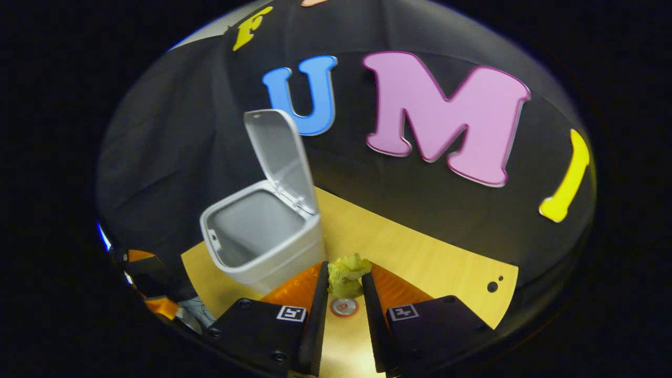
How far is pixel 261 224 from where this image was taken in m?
0.403

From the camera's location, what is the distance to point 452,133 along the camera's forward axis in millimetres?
256

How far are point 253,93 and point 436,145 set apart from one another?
2.304 ft

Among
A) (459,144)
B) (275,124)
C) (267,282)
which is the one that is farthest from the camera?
(459,144)

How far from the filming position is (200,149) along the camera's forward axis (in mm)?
591

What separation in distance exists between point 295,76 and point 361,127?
0.903 ft

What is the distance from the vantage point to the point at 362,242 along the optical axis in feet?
1.682

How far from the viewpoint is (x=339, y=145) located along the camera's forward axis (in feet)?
1.539

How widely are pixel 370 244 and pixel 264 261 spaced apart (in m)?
0.378

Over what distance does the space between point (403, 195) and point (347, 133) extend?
251 mm

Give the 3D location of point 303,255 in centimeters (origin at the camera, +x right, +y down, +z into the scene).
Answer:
(-5.8, 11.8, 26.1)

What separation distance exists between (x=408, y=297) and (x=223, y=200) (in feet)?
1.293

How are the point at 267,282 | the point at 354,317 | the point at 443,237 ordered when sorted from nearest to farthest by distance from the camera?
1. the point at 267,282
2. the point at 354,317
3. the point at 443,237

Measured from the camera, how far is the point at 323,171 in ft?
2.029

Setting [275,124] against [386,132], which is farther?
[386,132]

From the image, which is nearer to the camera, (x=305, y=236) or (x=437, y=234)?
(x=305, y=236)

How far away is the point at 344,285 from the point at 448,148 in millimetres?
345

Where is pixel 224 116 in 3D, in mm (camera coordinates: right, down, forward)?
(-574, -449, 618)

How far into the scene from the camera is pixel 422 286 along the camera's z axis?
1.167 ft

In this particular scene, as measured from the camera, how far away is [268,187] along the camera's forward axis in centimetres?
36.2

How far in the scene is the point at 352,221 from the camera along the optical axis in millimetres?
594

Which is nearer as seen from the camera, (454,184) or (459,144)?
(459,144)

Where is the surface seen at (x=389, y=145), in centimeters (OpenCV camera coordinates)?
(12.5, -13.3, 37.2)
